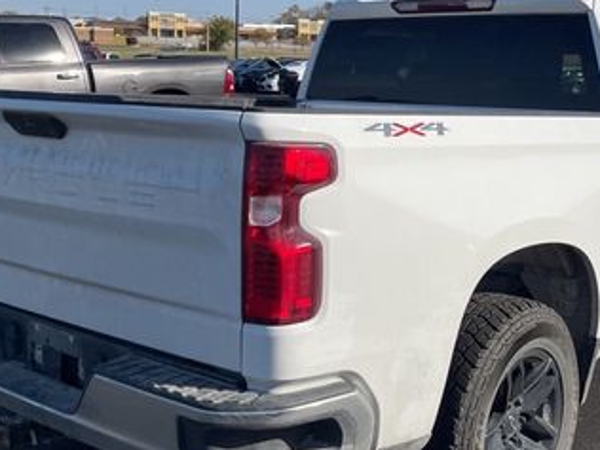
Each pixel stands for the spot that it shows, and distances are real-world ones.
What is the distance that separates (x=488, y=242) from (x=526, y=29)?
1584 mm

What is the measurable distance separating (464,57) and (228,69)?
774 cm

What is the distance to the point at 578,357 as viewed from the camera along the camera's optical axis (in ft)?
12.9

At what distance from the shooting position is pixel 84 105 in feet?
9.96

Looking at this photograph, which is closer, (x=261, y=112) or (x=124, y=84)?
(x=261, y=112)

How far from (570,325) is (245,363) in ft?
5.61

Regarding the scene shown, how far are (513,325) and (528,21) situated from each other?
5.60 feet

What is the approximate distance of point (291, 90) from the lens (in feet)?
21.1

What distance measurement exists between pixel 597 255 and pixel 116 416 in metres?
1.90

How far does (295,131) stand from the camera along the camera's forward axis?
8.43ft

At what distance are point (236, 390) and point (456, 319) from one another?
0.77m

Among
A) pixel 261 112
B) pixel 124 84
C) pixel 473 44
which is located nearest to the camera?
pixel 261 112

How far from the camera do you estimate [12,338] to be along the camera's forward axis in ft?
11.5

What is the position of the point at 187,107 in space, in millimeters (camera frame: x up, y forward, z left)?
(342, 2823, 324)

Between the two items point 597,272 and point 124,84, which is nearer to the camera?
point 597,272

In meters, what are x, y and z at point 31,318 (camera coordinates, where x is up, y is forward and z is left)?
(-0.31, 3.38, 0.90)

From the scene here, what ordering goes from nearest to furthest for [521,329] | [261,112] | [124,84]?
1. [261,112]
2. [521,329]
3. [124,84]

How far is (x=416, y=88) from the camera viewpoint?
4.65 m

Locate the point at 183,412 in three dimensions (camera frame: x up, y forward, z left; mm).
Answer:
(-508, 2667, 312)

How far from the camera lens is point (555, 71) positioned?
4.22 metres

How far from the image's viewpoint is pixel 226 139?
2.63 meters

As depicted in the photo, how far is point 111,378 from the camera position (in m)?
2.89
